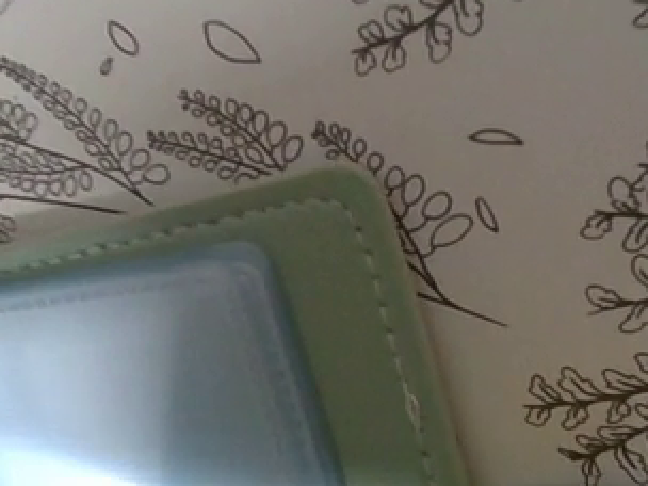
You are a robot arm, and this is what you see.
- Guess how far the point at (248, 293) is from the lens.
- 3.7 inches
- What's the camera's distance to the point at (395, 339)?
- 3.6 inches
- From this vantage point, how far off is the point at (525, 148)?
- 3.3 inches
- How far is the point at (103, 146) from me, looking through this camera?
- 3.8 inches
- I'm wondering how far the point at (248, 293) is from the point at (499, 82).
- 1.4 inches
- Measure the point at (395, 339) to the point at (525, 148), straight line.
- 1.0 inches
